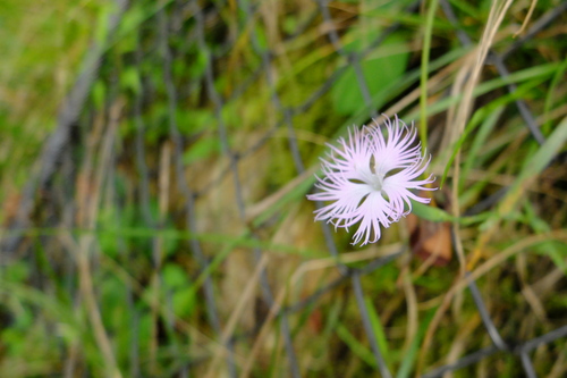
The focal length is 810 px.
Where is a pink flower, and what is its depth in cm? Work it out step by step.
Position in the image: (372, 178)
Edge pixels: (333, 224), (414, 127)
Size in pixels = √((414 − 333)² + (224 − 127)²) = 126 px
True size ≈ 4.2 cm
Depth = focal length × true size ÷ size in pixels = 810 × 4.2 ÷ 126 = 27.0 cm
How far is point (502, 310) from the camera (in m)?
0.397
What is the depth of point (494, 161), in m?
0.399
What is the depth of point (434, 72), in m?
0.397
